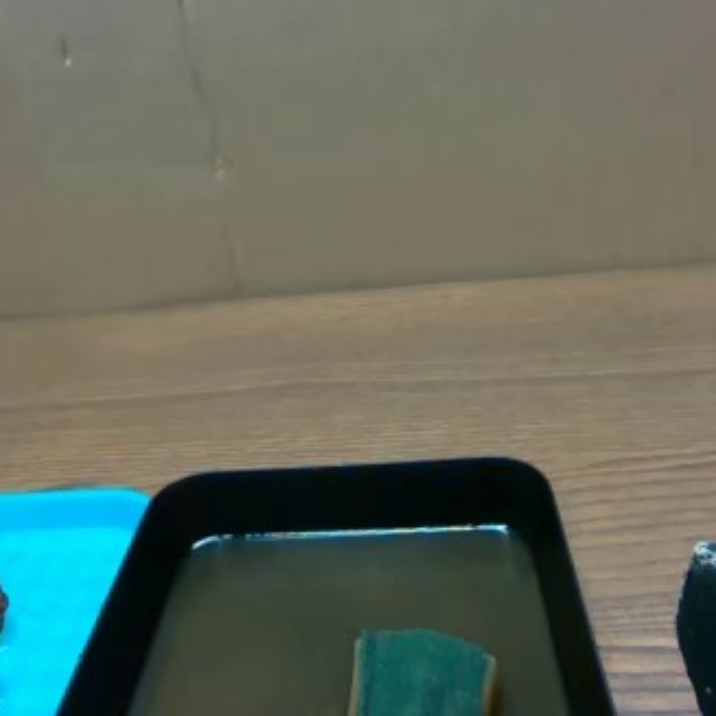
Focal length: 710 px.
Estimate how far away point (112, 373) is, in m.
0.552
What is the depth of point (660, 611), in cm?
29.6
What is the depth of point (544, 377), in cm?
47.1
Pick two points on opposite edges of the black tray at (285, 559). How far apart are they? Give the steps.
Real span ≈ 18.8 cm
Edges: (114, 586), (576, 586)
Apparent span = 576 − 114 = 462 px
